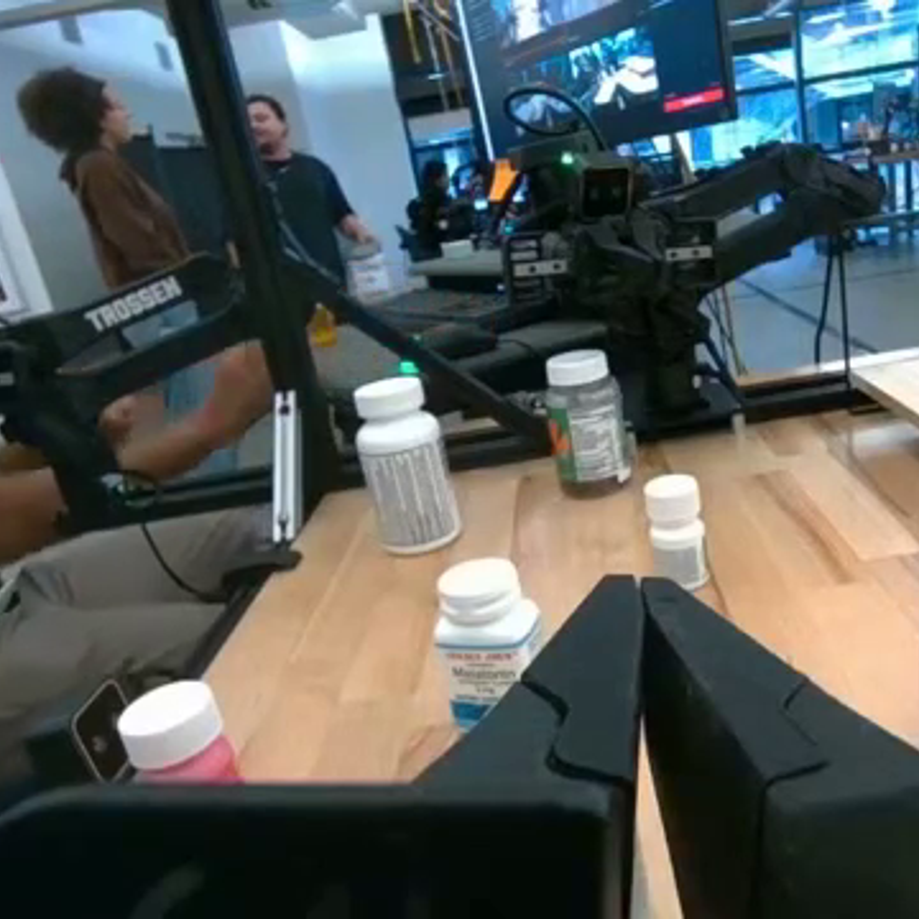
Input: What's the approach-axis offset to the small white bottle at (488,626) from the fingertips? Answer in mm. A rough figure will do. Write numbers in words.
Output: Two hundred forty-two millimetres.
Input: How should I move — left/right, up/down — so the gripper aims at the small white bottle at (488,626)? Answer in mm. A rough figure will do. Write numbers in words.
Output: Left: forty-seven millimetres and down: one hundred fifty-two millimetres.
